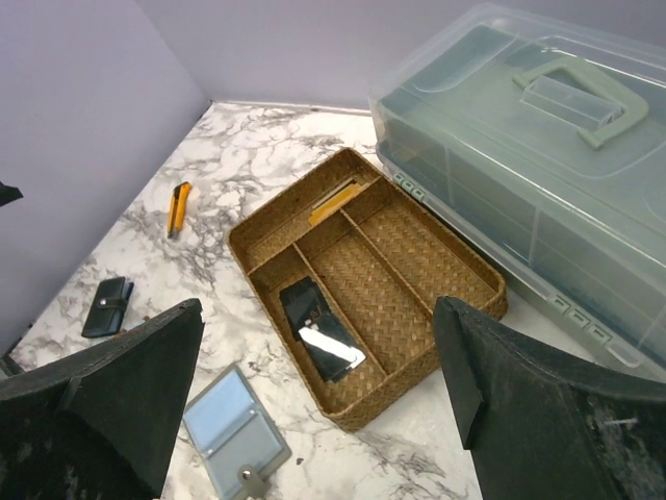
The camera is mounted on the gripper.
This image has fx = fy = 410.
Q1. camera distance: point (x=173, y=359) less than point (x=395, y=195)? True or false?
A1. true

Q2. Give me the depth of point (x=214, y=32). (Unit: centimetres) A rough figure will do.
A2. 83

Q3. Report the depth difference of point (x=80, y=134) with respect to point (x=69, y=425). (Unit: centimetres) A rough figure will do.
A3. 77

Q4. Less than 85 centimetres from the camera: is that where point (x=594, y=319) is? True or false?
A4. true

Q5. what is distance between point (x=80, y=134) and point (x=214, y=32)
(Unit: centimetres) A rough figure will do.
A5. 35

